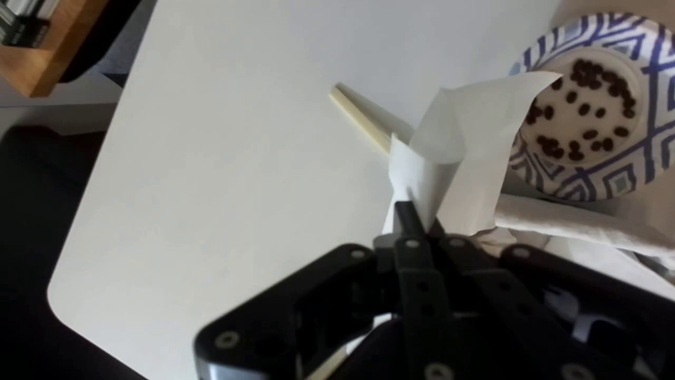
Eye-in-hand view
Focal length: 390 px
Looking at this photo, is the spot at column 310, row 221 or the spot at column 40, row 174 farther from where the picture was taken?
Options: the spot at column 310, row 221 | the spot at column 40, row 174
the spot at column 40, row 174
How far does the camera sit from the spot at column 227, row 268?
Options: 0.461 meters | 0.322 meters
0.461 meters
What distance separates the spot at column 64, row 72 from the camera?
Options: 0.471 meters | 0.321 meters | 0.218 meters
0.471 meters
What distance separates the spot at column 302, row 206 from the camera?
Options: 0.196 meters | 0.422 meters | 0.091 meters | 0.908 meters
0.422 meters
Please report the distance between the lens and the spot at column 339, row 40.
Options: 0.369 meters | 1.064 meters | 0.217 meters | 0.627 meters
0.369 meters
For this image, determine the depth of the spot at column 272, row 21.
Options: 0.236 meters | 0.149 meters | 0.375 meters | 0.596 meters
0.375 meters
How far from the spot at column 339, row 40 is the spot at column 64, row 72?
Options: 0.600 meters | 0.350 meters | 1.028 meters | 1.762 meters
0.350 meters
